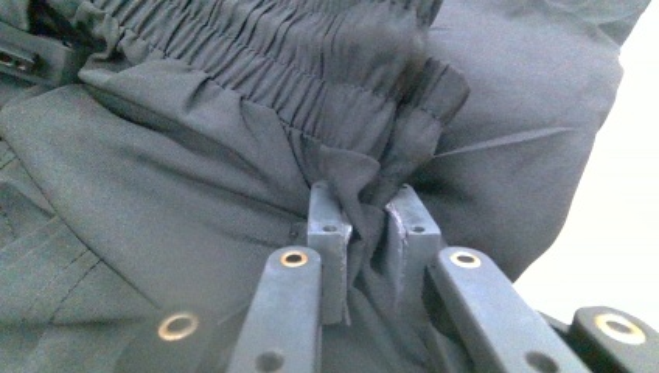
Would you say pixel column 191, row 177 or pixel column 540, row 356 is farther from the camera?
pixel column 191, row 177
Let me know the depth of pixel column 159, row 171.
12.1 cm
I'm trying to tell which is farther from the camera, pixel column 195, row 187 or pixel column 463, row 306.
pixel column 195, row 187
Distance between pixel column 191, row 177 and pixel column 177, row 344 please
7.9 cm
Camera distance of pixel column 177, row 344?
4.9 cm
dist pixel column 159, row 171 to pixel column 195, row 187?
1.5 cm
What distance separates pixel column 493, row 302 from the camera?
6.2 cm
